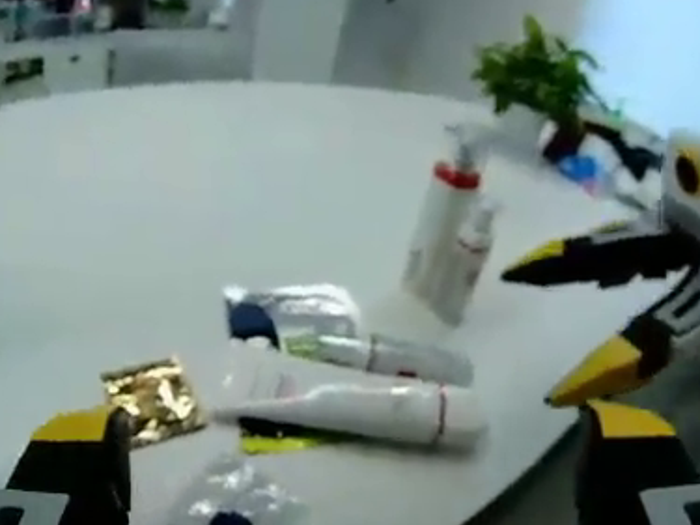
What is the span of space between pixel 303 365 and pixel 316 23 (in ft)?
9.739

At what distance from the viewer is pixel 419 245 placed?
1.254ft

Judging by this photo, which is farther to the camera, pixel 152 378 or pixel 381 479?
pixel 152 378

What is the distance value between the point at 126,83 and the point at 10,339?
1093 mm

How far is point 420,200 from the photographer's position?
0.590m

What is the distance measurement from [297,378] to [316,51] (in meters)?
3.020

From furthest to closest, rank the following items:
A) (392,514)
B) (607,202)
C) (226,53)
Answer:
(226,53)
(607,202)
(392,514)

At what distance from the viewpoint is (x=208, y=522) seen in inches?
7.16

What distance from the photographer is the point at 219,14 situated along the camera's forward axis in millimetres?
3358

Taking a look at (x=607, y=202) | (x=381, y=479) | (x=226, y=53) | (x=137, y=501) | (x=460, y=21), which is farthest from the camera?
(x=460, y=21)

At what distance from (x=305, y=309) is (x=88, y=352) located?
0.622 ft

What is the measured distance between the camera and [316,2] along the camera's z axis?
245.8cm

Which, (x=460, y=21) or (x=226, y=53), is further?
(x=460, y=21)

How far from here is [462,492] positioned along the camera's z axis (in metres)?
0.228

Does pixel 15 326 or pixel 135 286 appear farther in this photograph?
pixel 135 286

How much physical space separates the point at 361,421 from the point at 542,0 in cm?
266.9

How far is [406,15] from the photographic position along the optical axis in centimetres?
270.9

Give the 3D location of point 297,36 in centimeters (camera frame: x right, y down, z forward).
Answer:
(-38.2, -166.7, 257.6)

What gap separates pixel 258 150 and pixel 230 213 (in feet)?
0.727

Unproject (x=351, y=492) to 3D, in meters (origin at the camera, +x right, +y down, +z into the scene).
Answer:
(0.002, 0.144, 0.219)

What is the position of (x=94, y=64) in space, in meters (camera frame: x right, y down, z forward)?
(-1.380, -1.050, 1.608)

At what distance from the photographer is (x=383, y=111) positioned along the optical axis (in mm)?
1045

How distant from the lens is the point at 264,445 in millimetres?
234
